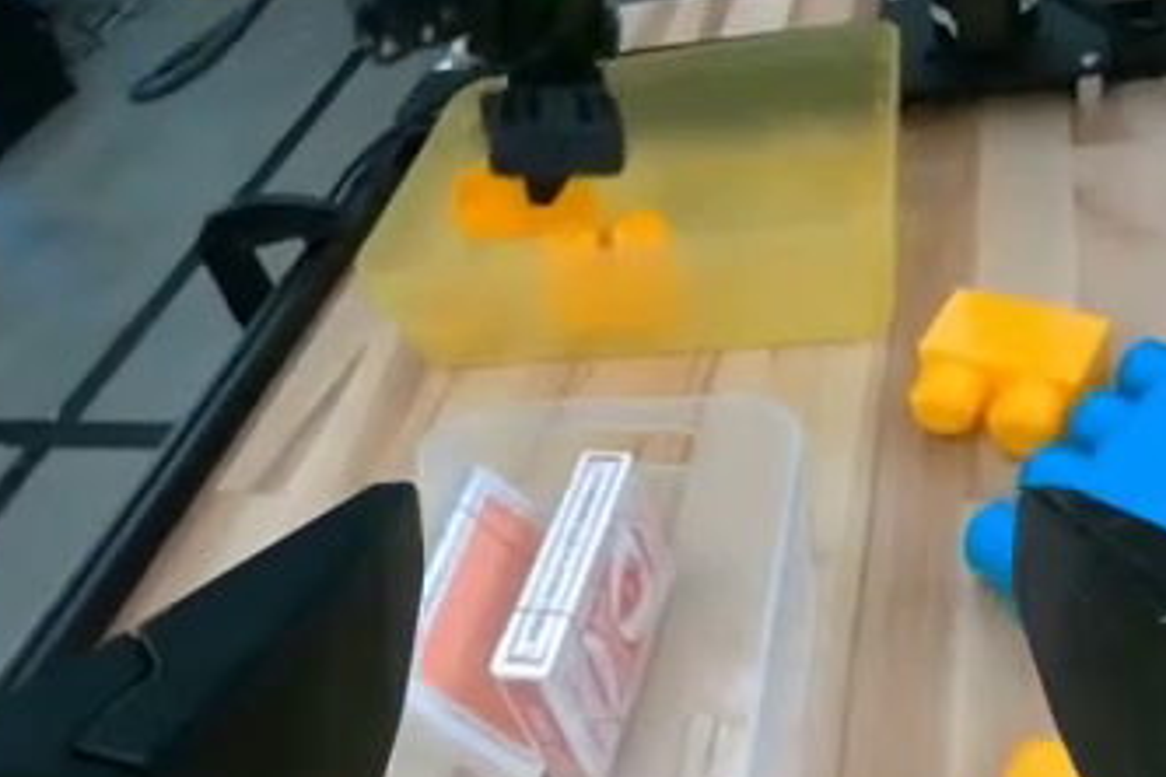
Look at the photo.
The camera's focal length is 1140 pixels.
Estimate the small yellow plastic brick at x=1013, y=355's real width, not how big it looks in the image. Answer in cm. 6.5 centimeters
